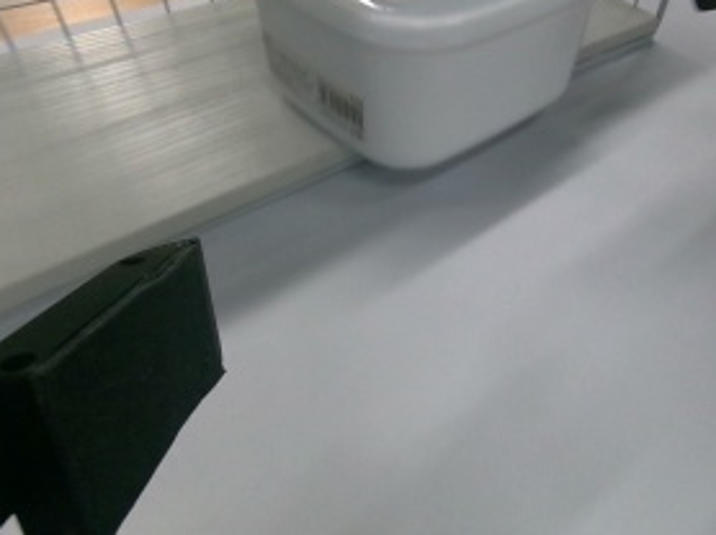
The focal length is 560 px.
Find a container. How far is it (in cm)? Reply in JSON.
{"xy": [423, 55], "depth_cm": 18.6}
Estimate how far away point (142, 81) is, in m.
0.256
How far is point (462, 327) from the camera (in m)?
0.196
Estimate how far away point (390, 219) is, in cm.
22.9
